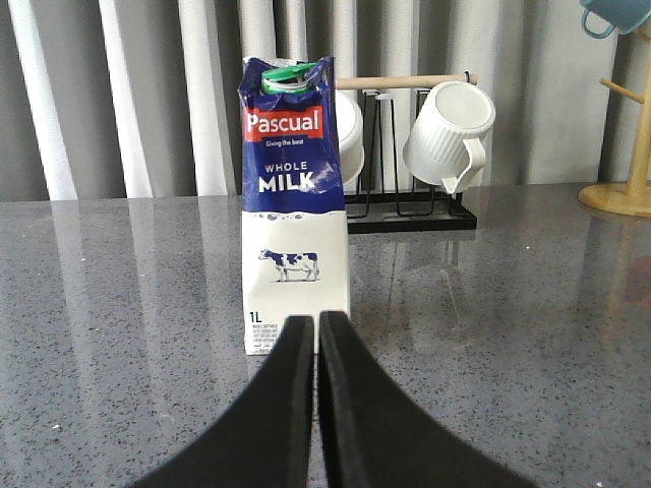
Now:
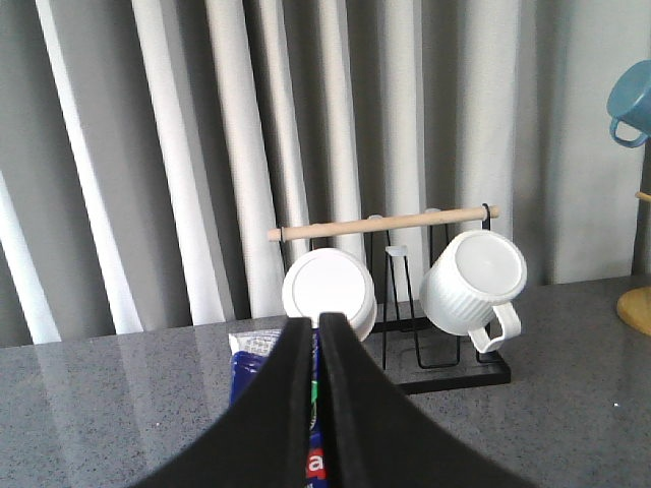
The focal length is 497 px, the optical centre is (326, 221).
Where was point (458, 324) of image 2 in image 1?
[433, 169]
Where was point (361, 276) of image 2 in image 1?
[353, 108]
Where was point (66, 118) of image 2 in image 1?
out of view
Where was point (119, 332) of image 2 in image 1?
[130, 197]
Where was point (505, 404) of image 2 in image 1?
[469, 239]
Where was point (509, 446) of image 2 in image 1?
[468, 258]
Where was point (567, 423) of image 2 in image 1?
[520, 249]
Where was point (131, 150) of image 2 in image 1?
[154, 22]
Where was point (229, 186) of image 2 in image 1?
[239, 66]
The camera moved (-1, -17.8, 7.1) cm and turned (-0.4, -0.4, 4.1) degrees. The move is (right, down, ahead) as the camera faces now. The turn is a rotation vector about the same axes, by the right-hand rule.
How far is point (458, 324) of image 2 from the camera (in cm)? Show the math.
Same point in image 1: (433, 169)
Lens distortion: small
With the camera's turn undone = (433, 169) rotated by (0.4, 0.4, -4.1) degrees = (433, 158)
Shift in y = 158 - 324 = -166 px
Pixels from centre = 158 - 221 = -63 px
Depth = (focal length · move down - pixels from centre · move ahead) / shift = (497 · (-17.8) - (-63) · 7.1) / (-166) = (-8846.6 - (-447.3)) / (-166) = -8399.3 / (-166) = 50.6 cm
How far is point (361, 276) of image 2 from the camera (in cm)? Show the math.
Same point in image 1: (353, 108)
Lens distortion: small
With the camera's turn undone = (353, 108) rotated by (0.4, 0.4, -4.1) degrees = (348, 103)
Shift in y = 103 - 276 = -173 px
Pixels from centre = 103 - 221 = -118 px
Depth = (focal length · move down - pixels from centre · move ahead) / shift = (497 · (-17.8) - (-118) · 7.1) / (-173) = (-8846.6 - (-837.8)) / (-173) = -8008.8 / (-173) = 46.3 cm
